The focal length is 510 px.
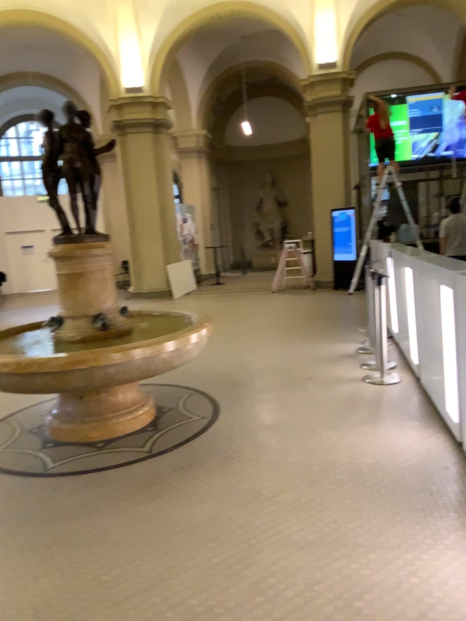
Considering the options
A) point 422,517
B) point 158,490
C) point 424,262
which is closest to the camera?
point 422,517

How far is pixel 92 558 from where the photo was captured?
2459 millimetres

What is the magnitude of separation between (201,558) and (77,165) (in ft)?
9.87

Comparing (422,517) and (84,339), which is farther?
(84,339)

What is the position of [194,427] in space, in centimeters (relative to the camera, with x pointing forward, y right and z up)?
(400, -31, -92)

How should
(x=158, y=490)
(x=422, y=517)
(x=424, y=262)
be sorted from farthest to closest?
1. (x=424, y=262)
2. (x=158, y=490)
3. (x=422, y=517)

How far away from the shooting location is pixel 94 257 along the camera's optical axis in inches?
157

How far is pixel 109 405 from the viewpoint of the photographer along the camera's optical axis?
414cm

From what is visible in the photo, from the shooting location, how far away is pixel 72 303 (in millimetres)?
4027

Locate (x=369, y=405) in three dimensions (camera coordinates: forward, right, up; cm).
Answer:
(420, 110, -79)

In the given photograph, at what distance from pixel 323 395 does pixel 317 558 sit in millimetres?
2240

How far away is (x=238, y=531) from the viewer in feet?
8.49

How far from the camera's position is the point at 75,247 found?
3959mm

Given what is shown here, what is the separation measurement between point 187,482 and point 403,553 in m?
1.33

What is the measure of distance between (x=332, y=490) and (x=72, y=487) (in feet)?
5.20

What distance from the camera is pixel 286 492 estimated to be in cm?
294

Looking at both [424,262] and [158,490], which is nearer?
[158,490]

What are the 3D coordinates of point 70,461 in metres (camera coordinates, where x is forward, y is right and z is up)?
(3.56, -1.13, -1.06)

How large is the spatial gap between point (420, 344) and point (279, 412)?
4.07ft

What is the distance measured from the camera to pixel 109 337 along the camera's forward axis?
4145mm

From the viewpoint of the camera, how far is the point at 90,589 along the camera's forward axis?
2.25m

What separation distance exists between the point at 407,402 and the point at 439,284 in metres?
1.18
